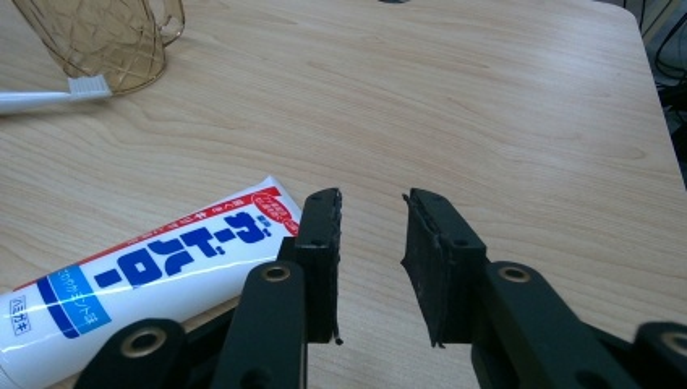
Q1. Estimate the distance between the camera and the surface at x=614, y=235. (Unit: mm) Format: JSON
A1. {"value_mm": 202}

Q2. Along the camera's viewing axis, how much farther is the mug @ x=98, y=38 than the white toothpaste tube @ x=154, y=268 (mm)? Format: JSON
A2. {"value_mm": 82}

Q3. Please tell me the depth of the surface at x=376, y=187 as seen from the camera. (Unit: mm) Format: JSON
A3. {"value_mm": 215}

